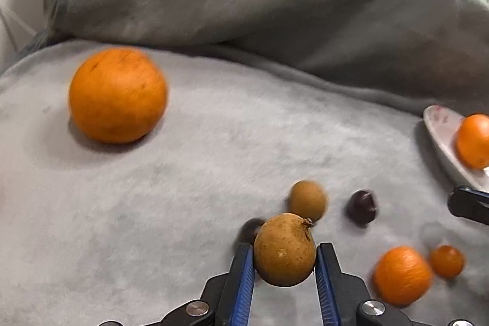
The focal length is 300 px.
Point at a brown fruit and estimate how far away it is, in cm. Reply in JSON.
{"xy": [284, 247], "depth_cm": 10.6}
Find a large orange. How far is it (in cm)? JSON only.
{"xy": [117, 97], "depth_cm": 15.4}
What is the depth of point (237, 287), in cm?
8.6
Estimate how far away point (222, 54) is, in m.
0.295
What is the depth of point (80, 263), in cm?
12.1
